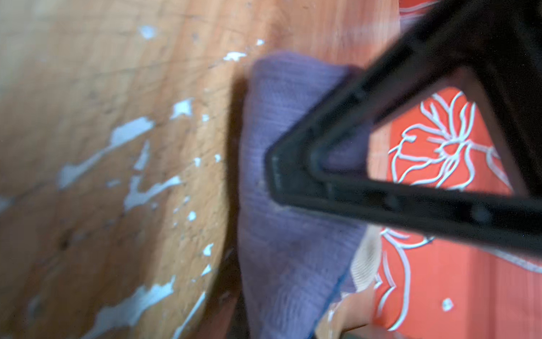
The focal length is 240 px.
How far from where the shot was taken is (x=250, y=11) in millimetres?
93

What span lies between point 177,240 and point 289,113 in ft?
0.16

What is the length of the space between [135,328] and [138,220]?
0.089 feet

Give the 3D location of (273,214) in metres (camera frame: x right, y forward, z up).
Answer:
(0.001, 0.077, -0.013)

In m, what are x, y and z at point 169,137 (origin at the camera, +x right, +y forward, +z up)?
(-0.029, 0.068, 0.009)

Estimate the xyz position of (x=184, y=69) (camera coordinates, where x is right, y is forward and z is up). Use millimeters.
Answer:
(-26, 70, 28)

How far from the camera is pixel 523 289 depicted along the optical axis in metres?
0.46

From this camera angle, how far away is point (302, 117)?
2.86 inches

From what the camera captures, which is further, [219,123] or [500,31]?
[219,123]

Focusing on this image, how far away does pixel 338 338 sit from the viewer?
69 millimetres

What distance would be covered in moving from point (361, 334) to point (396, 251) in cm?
33.7

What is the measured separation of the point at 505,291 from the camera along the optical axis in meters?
0.47

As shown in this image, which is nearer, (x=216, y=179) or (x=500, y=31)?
(x=500, y=31)

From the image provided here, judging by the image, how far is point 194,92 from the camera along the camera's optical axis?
0.07 metres

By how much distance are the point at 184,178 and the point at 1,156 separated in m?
0.04

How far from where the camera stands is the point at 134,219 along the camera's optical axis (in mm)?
63

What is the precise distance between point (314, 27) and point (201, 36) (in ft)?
0.33

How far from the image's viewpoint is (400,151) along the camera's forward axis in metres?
0.60

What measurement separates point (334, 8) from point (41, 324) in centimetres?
21.7

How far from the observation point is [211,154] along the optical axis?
8.3cm
